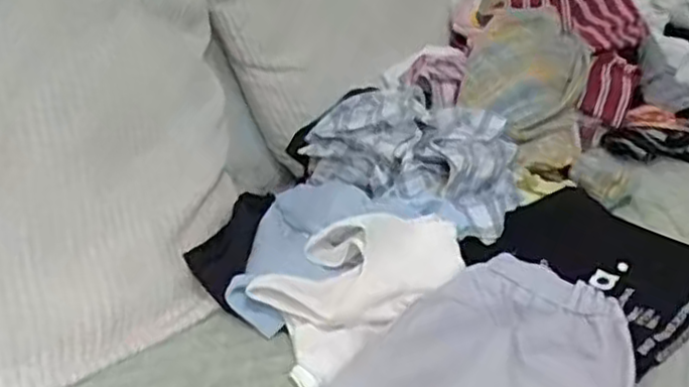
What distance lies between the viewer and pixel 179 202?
3.030 feet

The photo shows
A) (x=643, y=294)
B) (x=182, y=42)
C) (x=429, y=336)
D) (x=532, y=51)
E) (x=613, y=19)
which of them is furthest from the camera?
(x=613, y=19)

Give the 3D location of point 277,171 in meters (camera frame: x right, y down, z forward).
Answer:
(-0.115, -0.037, 1.256)

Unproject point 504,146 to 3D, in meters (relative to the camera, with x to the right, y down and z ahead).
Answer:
(0.218, -0.064, 1.004)

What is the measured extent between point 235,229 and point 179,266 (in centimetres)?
9.0

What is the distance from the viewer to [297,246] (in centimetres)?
92.3

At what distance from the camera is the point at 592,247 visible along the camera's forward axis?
3.013 ft

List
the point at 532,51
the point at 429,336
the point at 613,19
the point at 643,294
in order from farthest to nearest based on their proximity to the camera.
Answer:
the point at 613,19 > the point at 532,51 > the point at 643,294 > the point at 429,336

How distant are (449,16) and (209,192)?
2.140ft

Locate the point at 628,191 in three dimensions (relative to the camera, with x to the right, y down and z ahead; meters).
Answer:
(0.399, -0.002, 1.035)

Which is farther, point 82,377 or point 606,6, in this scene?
point 606,6

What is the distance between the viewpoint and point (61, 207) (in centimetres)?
79.9

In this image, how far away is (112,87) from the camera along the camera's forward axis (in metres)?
0.862

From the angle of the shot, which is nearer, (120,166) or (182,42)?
(120,166)

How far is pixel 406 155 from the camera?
0.995 metres

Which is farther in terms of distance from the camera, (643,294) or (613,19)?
(613,19)

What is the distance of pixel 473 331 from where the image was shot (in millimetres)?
738

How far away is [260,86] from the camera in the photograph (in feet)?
3.876

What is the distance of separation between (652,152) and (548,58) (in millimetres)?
223

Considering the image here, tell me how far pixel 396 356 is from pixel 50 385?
36.7 centimetres

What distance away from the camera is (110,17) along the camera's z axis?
856mm

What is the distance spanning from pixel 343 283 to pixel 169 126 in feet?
1.012

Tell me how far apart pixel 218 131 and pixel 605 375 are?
61.7 cm
